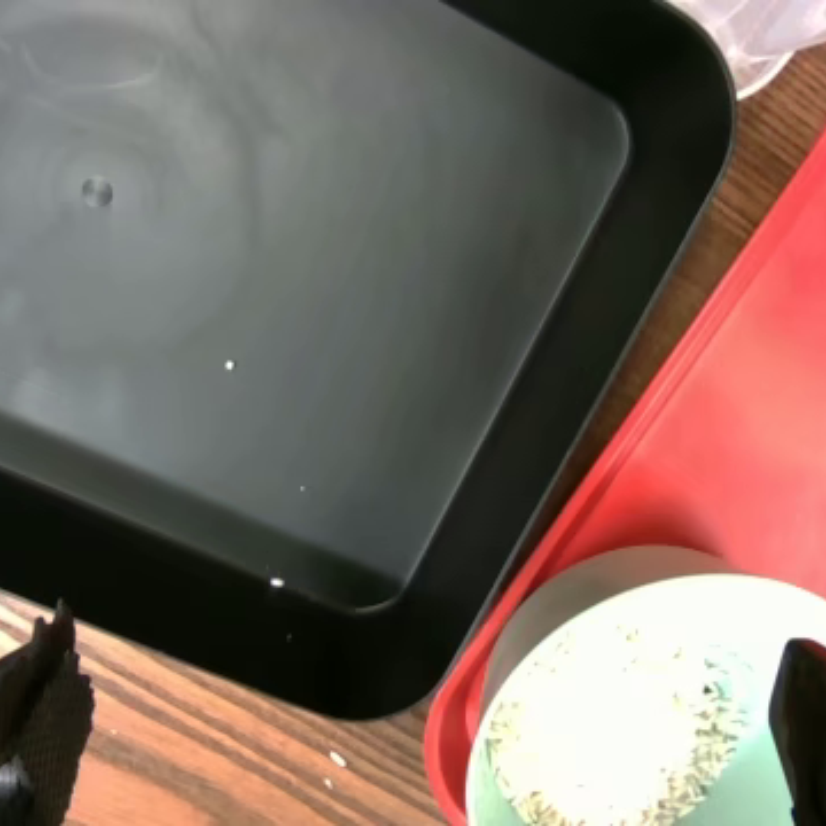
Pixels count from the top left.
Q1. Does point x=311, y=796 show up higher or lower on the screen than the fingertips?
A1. In the picture, point x=311, y=796 appears lower than the fingertips.

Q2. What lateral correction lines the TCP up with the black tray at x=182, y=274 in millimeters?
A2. Relative to the jaws, the side-to-side position of the black tray at x=182, y=274 is 67 mm left.

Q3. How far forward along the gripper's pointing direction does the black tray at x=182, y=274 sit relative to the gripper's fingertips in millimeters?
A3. The forward distance from the fingertips along the gripper's axis to the black tray at x=182, y=274 is 127 mm.

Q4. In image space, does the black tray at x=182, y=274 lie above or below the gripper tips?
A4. In the photo, the black tray at x=182, y=274 is above the gripper tips.

